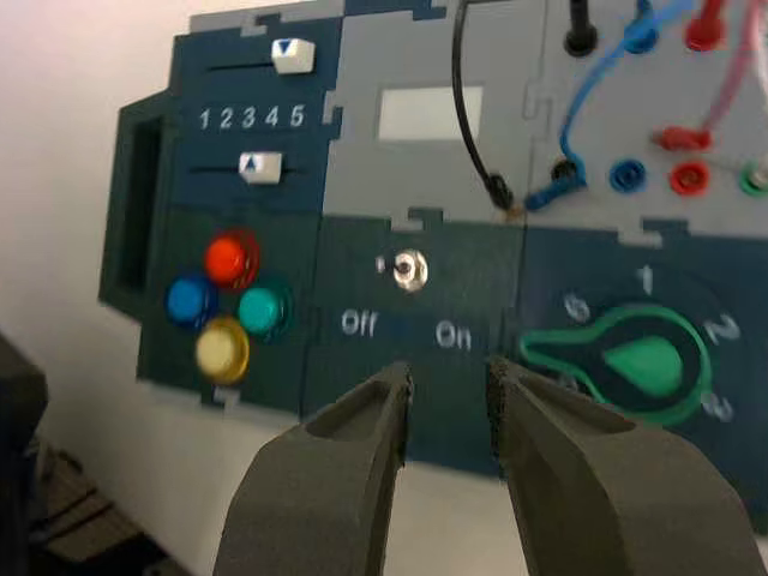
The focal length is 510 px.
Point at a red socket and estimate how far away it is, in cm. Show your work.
Position in the image: (688, 180)
Endpoints: (670, 178), (709, 178)
Apparent span = 709 − 670 = 39 px
Actual span ≈ 1.4 cm
Depth = focal length × actual span / apparent span = 510 × 1.4 / 39 = 18.3 cm
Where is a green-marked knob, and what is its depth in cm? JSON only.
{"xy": [646, 364], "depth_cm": 17.8}
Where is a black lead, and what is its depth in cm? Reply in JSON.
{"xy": [460, 102], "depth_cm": 22.1}
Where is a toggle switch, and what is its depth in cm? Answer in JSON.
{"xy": [409, 269], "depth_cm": 23.0}
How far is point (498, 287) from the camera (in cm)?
21.8
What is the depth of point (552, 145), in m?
0.21
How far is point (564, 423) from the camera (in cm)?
9.4
